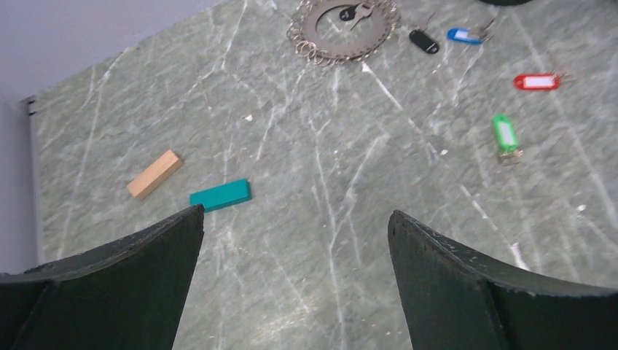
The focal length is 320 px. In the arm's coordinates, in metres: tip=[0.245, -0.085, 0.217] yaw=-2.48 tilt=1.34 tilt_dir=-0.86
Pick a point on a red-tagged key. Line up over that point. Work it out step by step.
Red-tagged key: pixel (528, 82)
Where the gripper would land: (341, 277)
Error right in the image ≈ 0.239 m
Error up in the image ≈ 0.224 m
Image right, in the arm's axes = (cos(yaw), sin(yaw)) = (cos(-2.48), sin(-2.48)) = (-0.789, -0.614)
Image up, in the arm's axes = (-sin(yaw), cos(yaw)) = (0.614, -0.789)
Move = error right × image right + error up × image up = 0.239 × (-0.789, -0.614) + 0.224 × (0.614, -0.789) = (-0.051, -0.323) m
Target = tip + move = (0.245, -0.085) + (-0.051, -0.323) = (0.194, -0.408) m
Distance to move = √((-0.051)² + (-0.323)²) = 0.327 m
Lined up before moving (within 0.02 m)? 0.327 ≥ 0.02, so no
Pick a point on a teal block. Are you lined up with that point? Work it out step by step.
Teal block: pixel (230, 193)
Where the gripper would land: (341, 277)
Error right in the image ≈ -0.132 m
Error up in the image ≈ 0.099 m
Image right, in the arm's axes = (cos(yaw), sin(yaw)) = (cos(-2.48), sin(-2.48)) = (-0.789, -0.614)
Image up, in the arm's axes = (-sin(yaw), cos(yaw)) = (0.614, -0.789)
Move = error right × image right + error up × image up = -0.132 × (-0.789, -0.614) + 0.099 × (0.614, -0.789) = (0.165, 0.003) m
Target = tip + move = (0.245, -0.085) + (0.165, 0.003) = (0.410, -0.082) m
Distance to move = √(0.165² + 0.003²) = 0.165 m
Lined up (within 0.02 m)? 0.165 ≥ 0.02, so no
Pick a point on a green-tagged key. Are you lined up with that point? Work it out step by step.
Green-tagged key: pixel (509, 152)
Where the gripper would land: (341, 277)
Error right in the image ≈ 0.195 m
Error up in the image ≈ 0.130 m
Image right, in the arm's axes = (cos(yaw), sin(yaw)) = (cos(-2.48), sin(-2.48)) = (-0.789, -0.614)
Image up, in the arm's axes = (-sin(yaw), cos(yaw)) = (0.614, -0.789)
Move = error right × image right + error up × image up = 0.195 × (-0.789, -0.614) + 0.130 × (0.614, -0.789) = (-0.074, -0.222) m
Target = tip + move = (0.245, -0.085) + (-0.074, -0.222) = (0.171, -0.307) m
Distance to move = √((-0.074)² + (-0.222)²) = 0.234 m
Lined up (within 0.02 m)? 0.234 ≥ 0.02, so no
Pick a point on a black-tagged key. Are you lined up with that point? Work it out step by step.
Black-tagged key: pixel (421, 39)
Where the gripper would land: (341, 277)
Error right in the image ≈ 0.125 m
Error up in the image ≈ 0.315 m
Image right, in the arm's axes = (cos(yaw), sin(yaw)) = (cos(-2.48), sin(-2.48)) = (-0.789, -0.614)
Image up, in the arm's axes = (-sin(yaw), cos(yaw)) = (0.614, -0.789)
Move = error right × image right + error up × image up = 0.125 × (-0.789, -0.614) + 0.315 × (0.614, -0.789) = (0.095, -0.325) m
Target = tip + move = (0.245, -0.085) + (0.095, -0.325) = (0.340, -0.410) m
Distance to move = √(0.095² + (-0.325)²) = 0.339 m
Lined up (within 0.02 m)? 0.339 ≥ 0.02, so no
